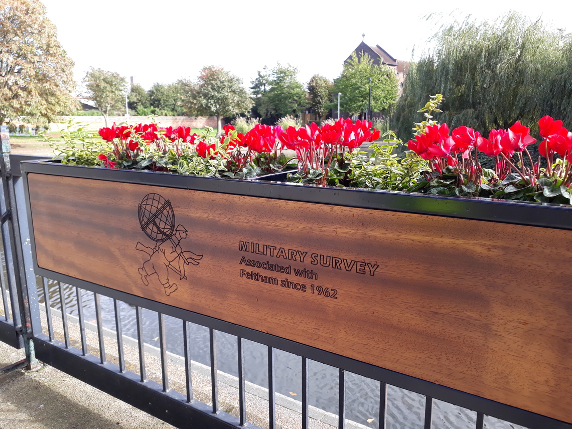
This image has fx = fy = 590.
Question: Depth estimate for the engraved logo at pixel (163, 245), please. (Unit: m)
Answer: 2.311 m.

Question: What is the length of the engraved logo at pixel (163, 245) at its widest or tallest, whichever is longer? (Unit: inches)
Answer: 15.4 in.

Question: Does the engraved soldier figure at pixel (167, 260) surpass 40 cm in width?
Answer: No.

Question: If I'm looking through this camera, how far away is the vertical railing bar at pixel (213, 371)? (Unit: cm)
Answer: 235.9 cm.

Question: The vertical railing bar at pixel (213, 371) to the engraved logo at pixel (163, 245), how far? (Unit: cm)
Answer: 54.2 cm.

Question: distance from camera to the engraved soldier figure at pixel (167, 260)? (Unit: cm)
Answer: 231.0 cm.

